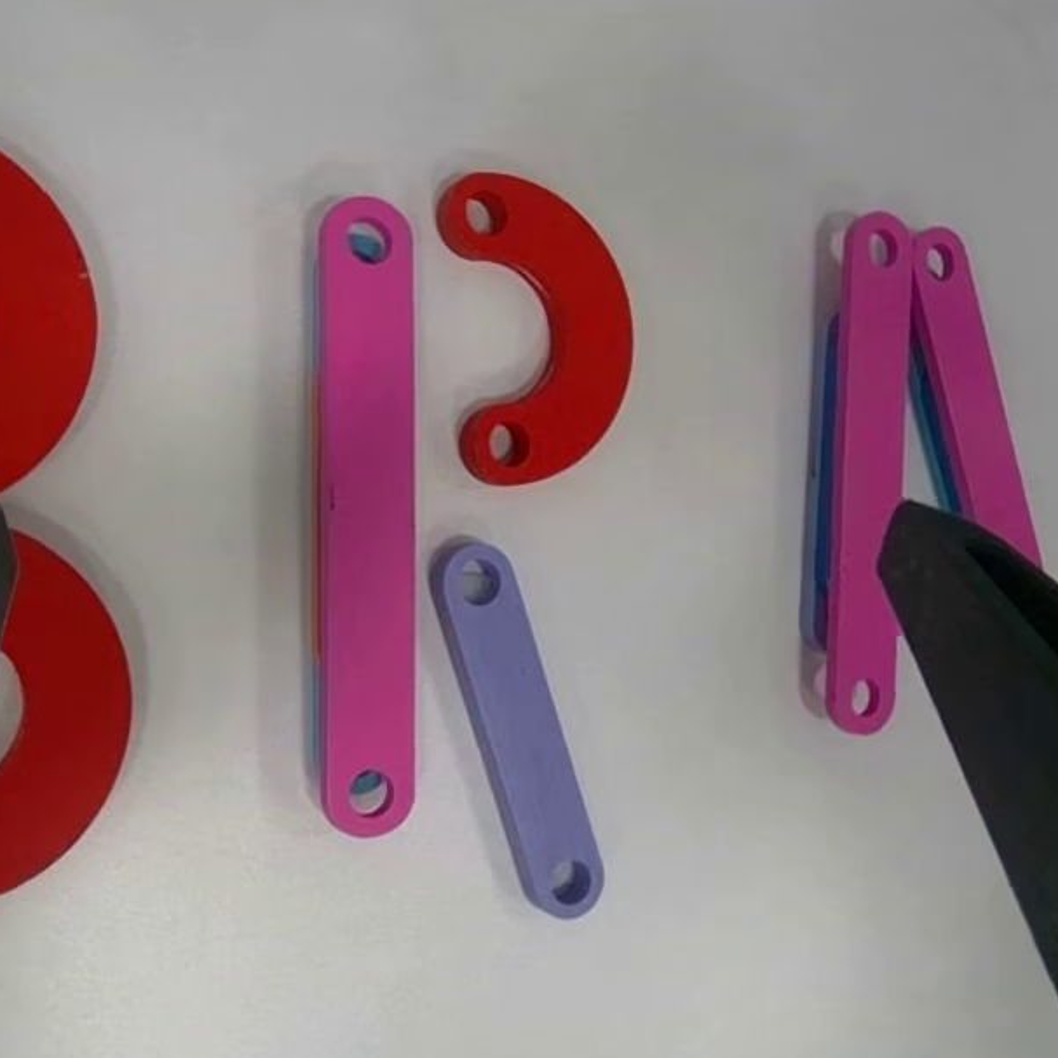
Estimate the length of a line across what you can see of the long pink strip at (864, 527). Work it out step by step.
True span ≈ 13.0 cm
Edges: (857, 732), (876, 213)
Span in pixels = √((876 - 857)² + (732 - 213)²) = 519 px
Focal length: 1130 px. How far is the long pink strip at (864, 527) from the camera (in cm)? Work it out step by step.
Distance = focal length · true span / span in pixels = 1130 · 13.0 / 519 = 28.3 cm
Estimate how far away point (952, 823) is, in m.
0.305
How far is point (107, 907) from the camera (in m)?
0.222
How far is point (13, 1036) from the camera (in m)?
0.215
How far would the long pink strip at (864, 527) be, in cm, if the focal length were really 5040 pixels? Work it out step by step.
Distance = focal length · true span / span in pixels = 5040 · 13.0 / 519 = 126.2 cm
